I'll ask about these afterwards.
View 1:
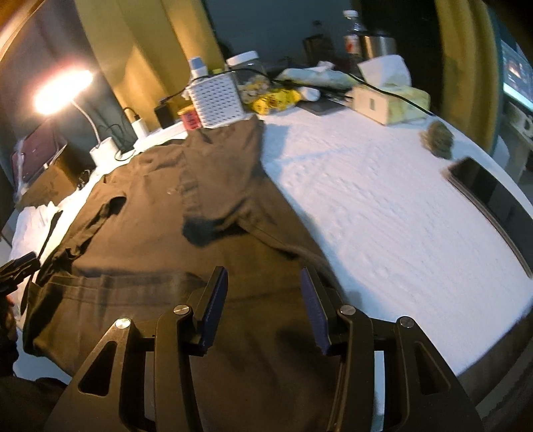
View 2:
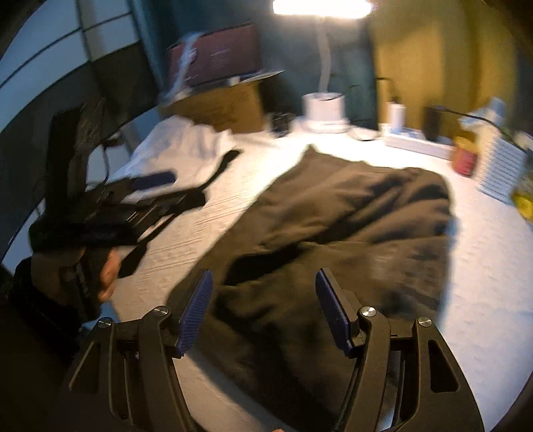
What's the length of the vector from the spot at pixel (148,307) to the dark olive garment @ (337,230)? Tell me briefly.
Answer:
Roughly 0.239 metres in a straight line.
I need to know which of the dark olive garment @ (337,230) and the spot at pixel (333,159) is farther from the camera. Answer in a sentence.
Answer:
My answer is the spot at pixel (333,159).
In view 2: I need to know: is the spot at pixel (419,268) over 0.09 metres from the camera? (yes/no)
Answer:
yes
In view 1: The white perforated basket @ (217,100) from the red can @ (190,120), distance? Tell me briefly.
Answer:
approx 0.093 metres
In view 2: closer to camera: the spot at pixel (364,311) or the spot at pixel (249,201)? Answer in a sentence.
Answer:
The spot at pixel (364,311) sits closer.
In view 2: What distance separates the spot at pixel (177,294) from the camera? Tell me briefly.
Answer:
Close to 0.211 metres.
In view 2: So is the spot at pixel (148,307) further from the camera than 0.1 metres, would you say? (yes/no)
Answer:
yes
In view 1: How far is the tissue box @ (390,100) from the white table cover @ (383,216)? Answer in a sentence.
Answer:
It's about 0.202 metres.
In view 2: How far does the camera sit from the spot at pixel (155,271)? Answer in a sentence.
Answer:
The depth is 0.244 metres.
